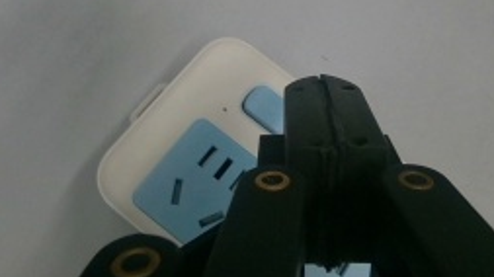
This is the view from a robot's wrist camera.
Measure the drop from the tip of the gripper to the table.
6.3 cm

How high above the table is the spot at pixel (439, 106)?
0.0 cm

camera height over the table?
16.9 cm

